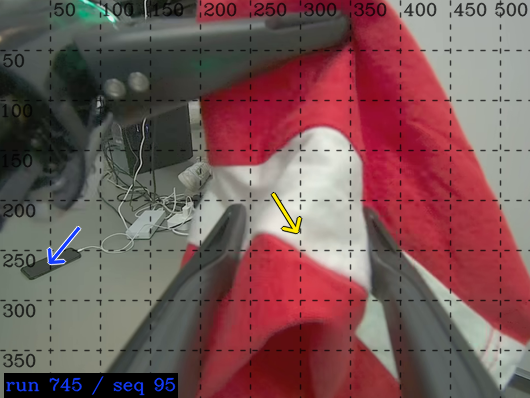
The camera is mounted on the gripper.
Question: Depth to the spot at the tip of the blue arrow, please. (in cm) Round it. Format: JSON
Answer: {"result_cm": 105}

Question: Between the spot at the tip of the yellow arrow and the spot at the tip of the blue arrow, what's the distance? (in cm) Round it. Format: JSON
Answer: {"result_cm": 125}

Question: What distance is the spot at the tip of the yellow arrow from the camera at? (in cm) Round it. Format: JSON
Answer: {"result_cm": 8}

